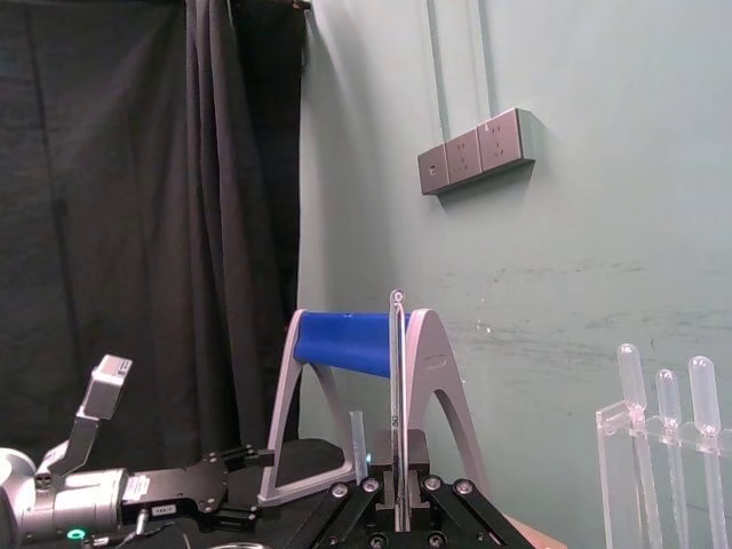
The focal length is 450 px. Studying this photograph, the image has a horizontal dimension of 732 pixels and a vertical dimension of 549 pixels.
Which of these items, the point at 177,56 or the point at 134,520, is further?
the point at 177,56

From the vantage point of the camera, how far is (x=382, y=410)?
46.42 inches

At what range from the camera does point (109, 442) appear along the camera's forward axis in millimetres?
1165

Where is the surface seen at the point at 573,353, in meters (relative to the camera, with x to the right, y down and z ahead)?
(0.328, 0.117, 0.725)

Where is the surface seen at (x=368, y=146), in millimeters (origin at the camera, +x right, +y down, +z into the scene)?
(-4, -353, 1178)

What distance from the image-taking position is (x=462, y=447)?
0.478m

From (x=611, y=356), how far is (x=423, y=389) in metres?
0.390

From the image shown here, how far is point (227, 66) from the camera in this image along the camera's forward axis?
3.456 feet

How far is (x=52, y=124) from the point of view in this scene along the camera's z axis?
3.762 ft

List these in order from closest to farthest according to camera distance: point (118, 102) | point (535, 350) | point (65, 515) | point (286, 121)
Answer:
point (65, 515), point (535, 350), point (118, 102), point (286, 121)

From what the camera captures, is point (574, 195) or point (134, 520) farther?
point (574, 195)

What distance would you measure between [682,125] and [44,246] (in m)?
1.352

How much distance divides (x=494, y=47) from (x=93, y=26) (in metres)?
1.070

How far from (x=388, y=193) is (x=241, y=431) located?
0.657 m

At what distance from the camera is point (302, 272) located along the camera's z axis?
5.124ft

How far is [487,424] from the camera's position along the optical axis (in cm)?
89.4

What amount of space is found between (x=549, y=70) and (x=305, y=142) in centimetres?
91.1

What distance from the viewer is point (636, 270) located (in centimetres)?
63.5

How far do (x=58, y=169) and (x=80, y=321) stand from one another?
39.6cm

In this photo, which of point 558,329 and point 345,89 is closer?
point 558,329

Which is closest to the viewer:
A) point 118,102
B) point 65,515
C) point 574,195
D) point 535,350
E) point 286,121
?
point 65,515

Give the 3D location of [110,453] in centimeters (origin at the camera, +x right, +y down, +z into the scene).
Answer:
(-67.9, 44.8, 116.5)

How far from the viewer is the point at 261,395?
99.7 cm
